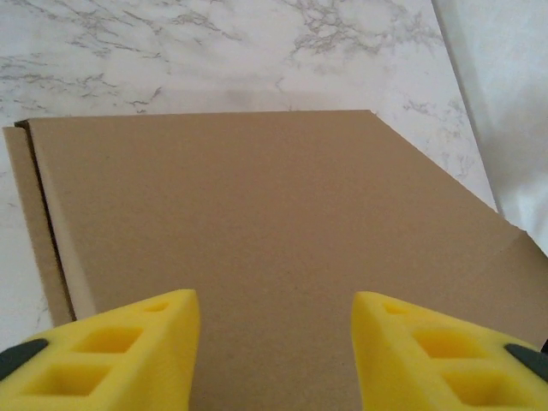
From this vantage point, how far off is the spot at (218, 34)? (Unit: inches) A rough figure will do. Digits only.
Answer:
12
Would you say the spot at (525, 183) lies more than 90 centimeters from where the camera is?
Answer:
no
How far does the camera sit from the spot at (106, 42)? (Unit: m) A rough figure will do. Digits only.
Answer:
0.23
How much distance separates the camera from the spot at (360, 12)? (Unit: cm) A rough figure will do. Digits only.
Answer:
44
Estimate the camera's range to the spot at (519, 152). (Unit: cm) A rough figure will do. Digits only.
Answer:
58
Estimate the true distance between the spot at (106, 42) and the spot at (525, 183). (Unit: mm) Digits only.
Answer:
669
